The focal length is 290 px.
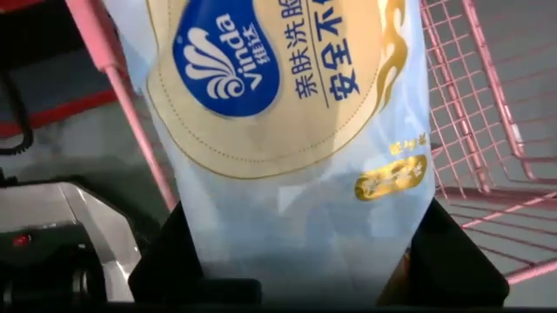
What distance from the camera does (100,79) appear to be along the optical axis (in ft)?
2.463

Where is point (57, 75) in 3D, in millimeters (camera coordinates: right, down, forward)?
(-569, -220, 739)

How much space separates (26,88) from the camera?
73.9 cm

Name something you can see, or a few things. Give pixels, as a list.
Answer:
- cart (471, 103)

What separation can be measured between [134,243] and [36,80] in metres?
0.500

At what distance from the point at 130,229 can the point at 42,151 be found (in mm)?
418

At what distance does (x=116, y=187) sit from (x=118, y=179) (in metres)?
0.026

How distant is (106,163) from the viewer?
0.867m

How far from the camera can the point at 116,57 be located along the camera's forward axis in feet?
0.621

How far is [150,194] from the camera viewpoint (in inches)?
35.22

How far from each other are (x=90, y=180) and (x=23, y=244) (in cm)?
25.3

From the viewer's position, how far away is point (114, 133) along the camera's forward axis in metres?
0.857

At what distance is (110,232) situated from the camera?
66.5 cm

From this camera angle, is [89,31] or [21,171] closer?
[89,31]

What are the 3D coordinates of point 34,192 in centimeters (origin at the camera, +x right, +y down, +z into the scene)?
(-53.8, 7.3, 63.2)

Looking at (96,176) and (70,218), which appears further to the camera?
(96,176)

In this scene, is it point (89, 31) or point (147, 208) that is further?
point (147, 208)

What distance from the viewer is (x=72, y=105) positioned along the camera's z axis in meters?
0.741
